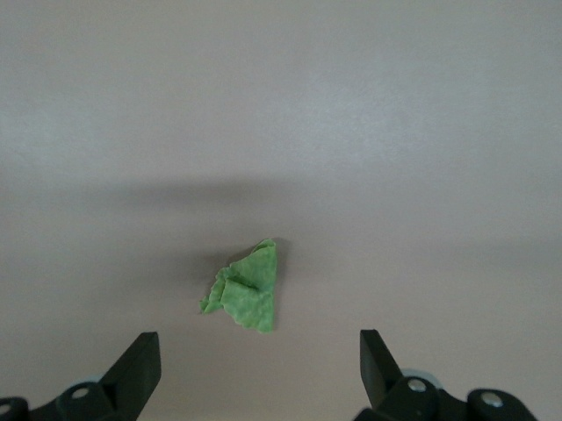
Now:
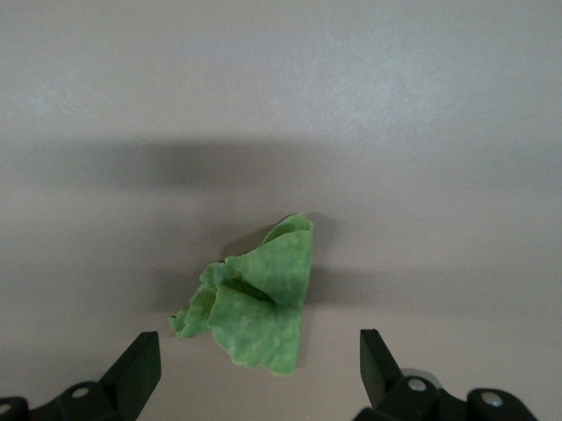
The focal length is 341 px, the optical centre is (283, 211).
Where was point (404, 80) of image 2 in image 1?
[318, 166]
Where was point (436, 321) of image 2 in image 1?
[351, 296]
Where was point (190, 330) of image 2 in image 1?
[211, 305]
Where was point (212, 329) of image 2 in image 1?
[223, 304]
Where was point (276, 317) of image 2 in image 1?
[258, 296]
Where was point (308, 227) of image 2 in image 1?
[273, 245]
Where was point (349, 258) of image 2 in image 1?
[298, 261]
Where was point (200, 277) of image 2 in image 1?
[216, 276]
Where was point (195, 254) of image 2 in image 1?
[212, 262]
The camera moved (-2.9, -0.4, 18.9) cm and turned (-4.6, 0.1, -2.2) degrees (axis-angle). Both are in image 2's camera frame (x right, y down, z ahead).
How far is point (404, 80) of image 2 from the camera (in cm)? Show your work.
In image 1: (318, 166)
Lens distortion: small
Without the rotation = (318, 166) rotated by (4.6, -0.1, 2.2) degrees = (320, 139)
Disparity in x = 320 - 404 = -84 px
Pixels from centre = 320 - 283 = 37 px
Depth = (focal length × move right - pixels from centre × move ahead) / disparity = (341 × (-2.9) - 37 × 18.9) / (-84) = (-988.9 - 699.3) / (-84) = -1688.2 / (-84) = 20.1 cm
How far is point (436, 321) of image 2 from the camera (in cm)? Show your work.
In image 1: (351, 296)
Lens distortion: small
Without the rotation = (351, 296) rotated by (4.6, -0.1, 2.2) degrees = (347, 270)
Disparity in x = 347 - 436 = -89 px
Pixels from centre = 347 - 283 = 64 px
Depth = (focal length × move right - pixels from centre × move ahead) / disparity = (341 × (-2.9) - 64 × 18.9) / (-89) = (-988.9 - 1209.6) / (-89) = -2198.5 / (-89) = 24.7 cm
